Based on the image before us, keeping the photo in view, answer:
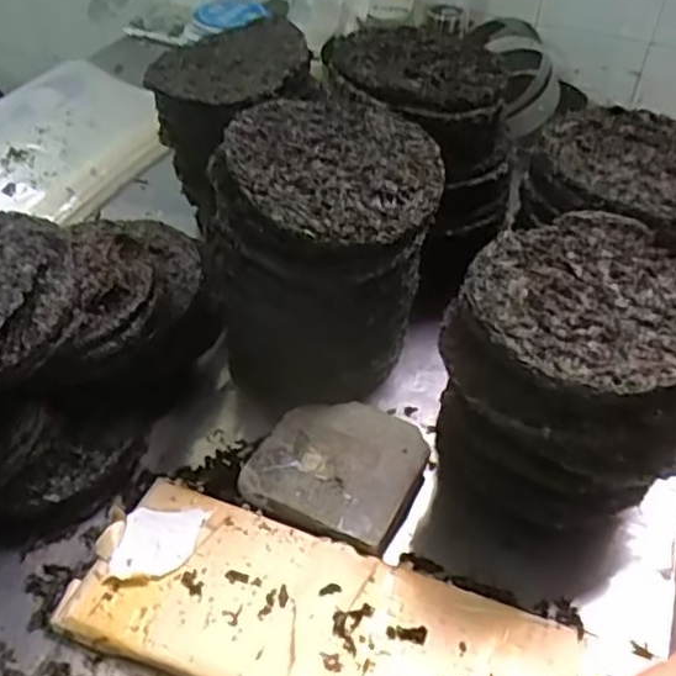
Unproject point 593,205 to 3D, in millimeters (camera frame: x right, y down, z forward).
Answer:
(241, -125, 687)

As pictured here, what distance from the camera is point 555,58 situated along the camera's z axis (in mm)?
1268

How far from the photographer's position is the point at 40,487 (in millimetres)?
661

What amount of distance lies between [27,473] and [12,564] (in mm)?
82

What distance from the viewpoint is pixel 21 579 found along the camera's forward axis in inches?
25.34

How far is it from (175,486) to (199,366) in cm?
18.2

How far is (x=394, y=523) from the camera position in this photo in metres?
0.667

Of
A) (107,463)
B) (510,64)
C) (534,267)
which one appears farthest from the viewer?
(510,64)

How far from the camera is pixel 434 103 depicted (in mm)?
757

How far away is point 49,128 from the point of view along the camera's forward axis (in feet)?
3.719

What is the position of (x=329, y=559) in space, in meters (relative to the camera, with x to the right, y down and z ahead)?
(-0.007, 0.196, 0.644)

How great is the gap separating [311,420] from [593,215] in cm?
33.7

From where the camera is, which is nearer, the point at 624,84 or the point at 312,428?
the point at 312,428

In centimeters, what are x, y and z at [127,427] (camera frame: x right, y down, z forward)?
(-21.5, 9.1, 74.3)

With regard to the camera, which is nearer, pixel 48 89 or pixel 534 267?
pixel 534 267

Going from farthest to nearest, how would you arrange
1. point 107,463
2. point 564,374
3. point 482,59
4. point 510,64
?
point 510,64 → point 482,59 → point 107,463 → point 564,374

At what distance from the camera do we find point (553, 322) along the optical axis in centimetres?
57.4

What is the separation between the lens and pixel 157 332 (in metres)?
0.745

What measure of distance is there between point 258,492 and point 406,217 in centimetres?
28.8

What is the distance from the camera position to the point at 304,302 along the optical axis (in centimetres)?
63.9

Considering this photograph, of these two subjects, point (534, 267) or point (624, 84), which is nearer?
point (534, 267)

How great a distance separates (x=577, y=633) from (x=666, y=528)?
0.414 ft

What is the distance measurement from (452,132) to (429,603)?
46.1cm
